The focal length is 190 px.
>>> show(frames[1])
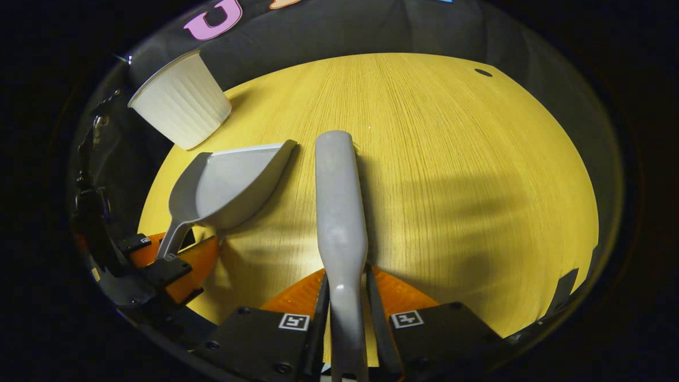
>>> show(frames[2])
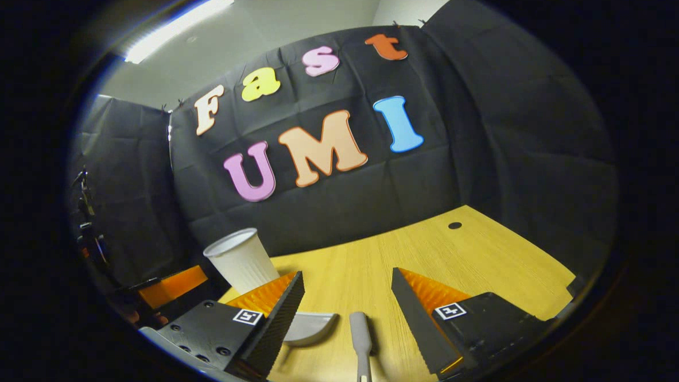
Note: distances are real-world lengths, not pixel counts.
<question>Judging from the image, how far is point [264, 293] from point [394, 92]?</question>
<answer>roughly 64.1 cm</answer>
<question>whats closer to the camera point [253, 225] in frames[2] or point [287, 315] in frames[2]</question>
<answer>point [287, 315] in frames[2]</answer>
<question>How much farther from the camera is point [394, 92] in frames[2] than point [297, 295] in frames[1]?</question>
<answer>41.1 cm</answer>
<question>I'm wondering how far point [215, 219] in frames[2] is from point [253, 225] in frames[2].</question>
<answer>roughly 19.3 cm</answer>
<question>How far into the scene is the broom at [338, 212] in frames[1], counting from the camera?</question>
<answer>roughly 12.3 cm</answer>
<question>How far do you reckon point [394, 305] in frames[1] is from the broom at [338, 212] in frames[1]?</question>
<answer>roughly 7.5 cm</answer>
